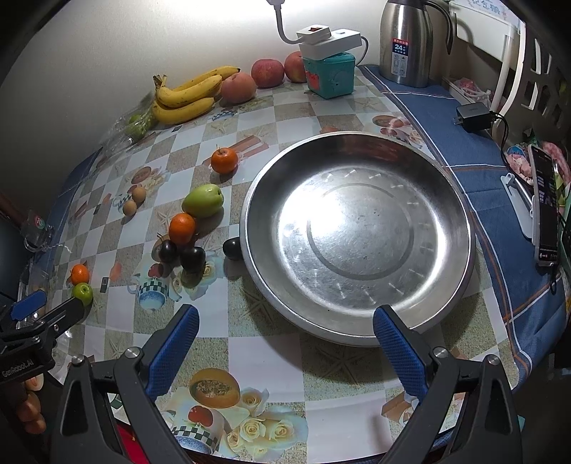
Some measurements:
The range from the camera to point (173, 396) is 16.4 cm.
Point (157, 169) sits 33.3 cm from the camera.
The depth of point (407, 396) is 13.2 cm.
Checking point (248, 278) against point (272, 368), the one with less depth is point (272, 368).
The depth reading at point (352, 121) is 29.4 cm.
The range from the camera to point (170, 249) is 22.7 cm.
